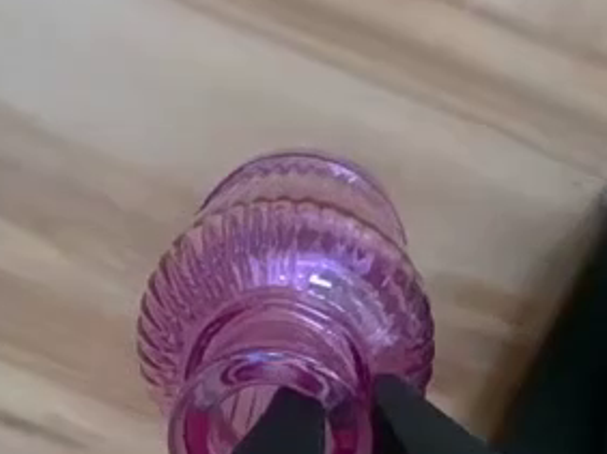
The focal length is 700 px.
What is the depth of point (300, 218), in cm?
11.9
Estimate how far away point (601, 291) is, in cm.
19.4
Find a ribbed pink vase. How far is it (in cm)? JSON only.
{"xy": [285, 300], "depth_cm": 11.3}
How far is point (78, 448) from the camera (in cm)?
24.7
